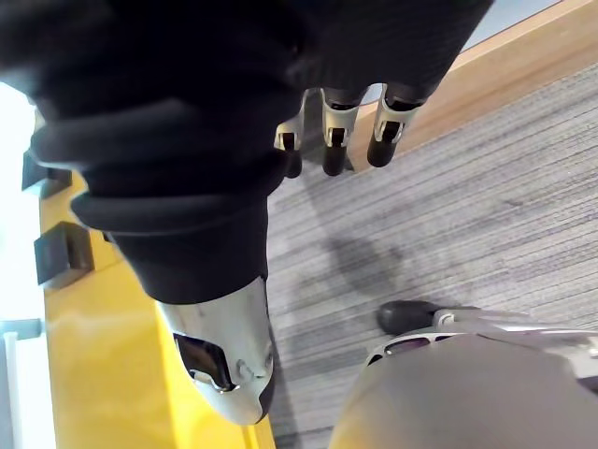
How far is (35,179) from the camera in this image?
61.3 centimetres

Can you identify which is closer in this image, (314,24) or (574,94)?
(314,24)

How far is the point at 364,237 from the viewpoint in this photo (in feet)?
2.021

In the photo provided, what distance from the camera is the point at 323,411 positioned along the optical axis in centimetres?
58.6

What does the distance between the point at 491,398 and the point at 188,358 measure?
184 mm

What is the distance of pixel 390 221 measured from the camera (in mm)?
604

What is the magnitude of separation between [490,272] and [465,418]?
0.456m

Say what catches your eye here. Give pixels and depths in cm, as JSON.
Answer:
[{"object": "grey floor", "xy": [448, 207], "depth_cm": 56.9}]

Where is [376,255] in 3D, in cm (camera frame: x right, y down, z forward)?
(17.9, 4.5, 60.1)

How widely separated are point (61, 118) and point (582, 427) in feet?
0.743

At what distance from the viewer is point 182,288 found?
66 mm

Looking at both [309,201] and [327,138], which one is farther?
[309,201]

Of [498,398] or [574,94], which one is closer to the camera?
[498,398]

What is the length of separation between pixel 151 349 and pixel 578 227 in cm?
77.7

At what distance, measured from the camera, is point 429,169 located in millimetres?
593

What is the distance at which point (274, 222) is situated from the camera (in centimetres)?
69.8

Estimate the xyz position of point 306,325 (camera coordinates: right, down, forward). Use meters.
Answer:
(0.034, 0.200, 0.629)

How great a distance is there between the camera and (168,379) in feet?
1.586
